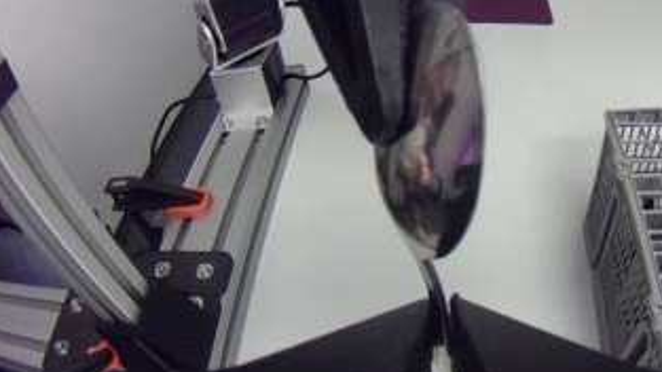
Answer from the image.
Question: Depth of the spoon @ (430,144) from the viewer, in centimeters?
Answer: About 7.7 cm.

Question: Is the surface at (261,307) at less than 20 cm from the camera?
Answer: No.

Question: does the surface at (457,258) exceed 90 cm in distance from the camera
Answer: No.

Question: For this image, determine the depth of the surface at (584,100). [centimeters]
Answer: About 47.6 cm.

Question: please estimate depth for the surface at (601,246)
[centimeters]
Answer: About 29.1 cm.

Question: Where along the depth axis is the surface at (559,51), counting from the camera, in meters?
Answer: About 0.553 m.

